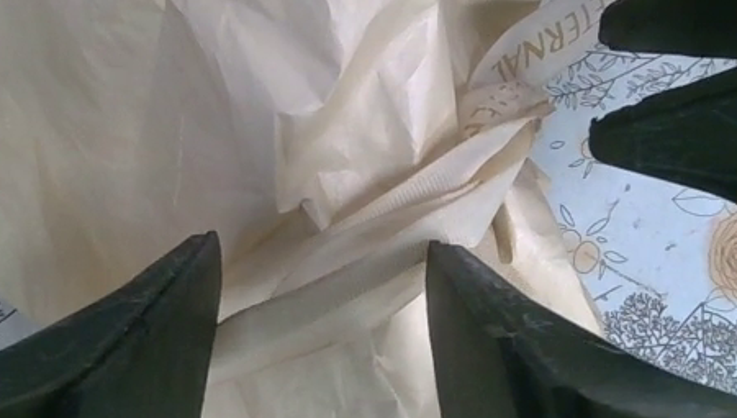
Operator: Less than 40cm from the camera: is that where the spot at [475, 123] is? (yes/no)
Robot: yes
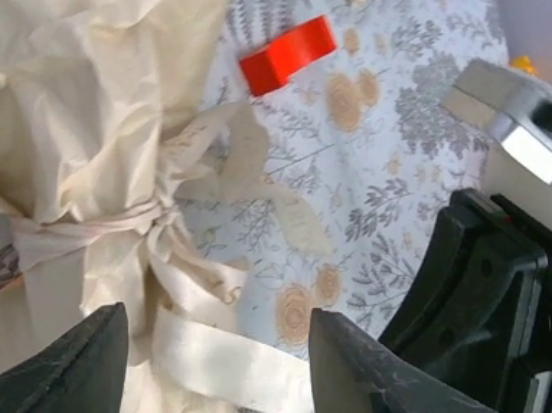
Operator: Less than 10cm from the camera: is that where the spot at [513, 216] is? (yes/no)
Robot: no
